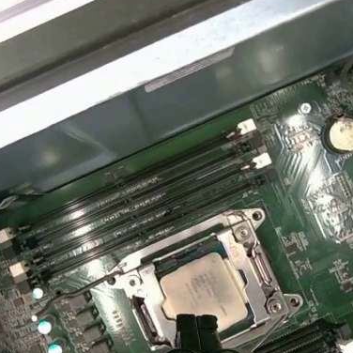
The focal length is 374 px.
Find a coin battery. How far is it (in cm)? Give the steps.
Position in the image: (345, 133)
Edge pixels: (342, 115), (342, 153)
Size in the image = 153 − 115 = 38 px
Actual size ≈ 2.2 cm
Distance = focal length × actual size ÷ size in the image = 374 × 2.2 ÷ 38 = 21.7 cm
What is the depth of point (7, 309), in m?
0.22
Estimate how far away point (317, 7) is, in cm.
7.3
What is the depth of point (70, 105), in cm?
7.3
